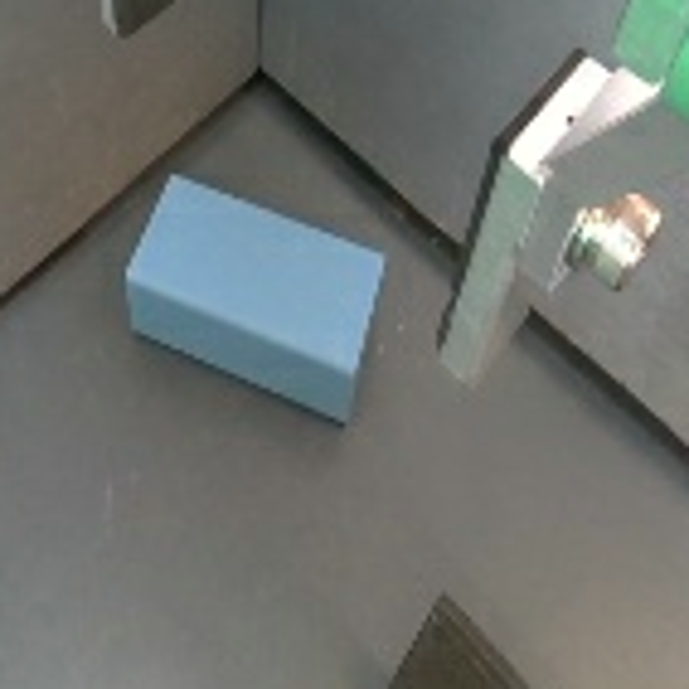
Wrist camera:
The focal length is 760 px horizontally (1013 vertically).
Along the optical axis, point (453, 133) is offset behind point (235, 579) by 7.1 cm.
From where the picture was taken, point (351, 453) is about 32.0 cm away.
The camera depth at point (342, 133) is 38.3 cm.
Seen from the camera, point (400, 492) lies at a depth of 31.5 cm.
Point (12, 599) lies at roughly 27.6 cm from the camera.
